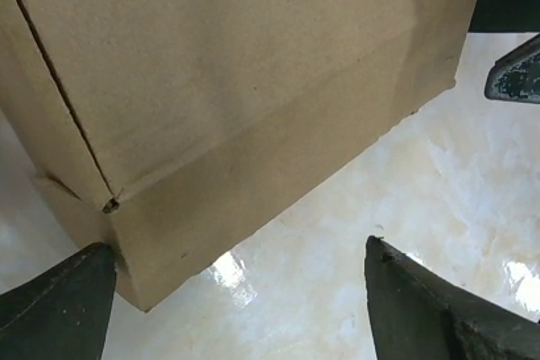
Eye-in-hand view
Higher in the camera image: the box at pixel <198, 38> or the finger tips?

In the camera image, the box at pixel <198, 38> appears higher than the finger tips.

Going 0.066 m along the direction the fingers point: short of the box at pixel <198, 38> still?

no

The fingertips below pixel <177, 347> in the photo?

No.

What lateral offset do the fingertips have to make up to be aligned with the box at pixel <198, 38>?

10 mm to the left to line up with the box at pixel <198, 38>.

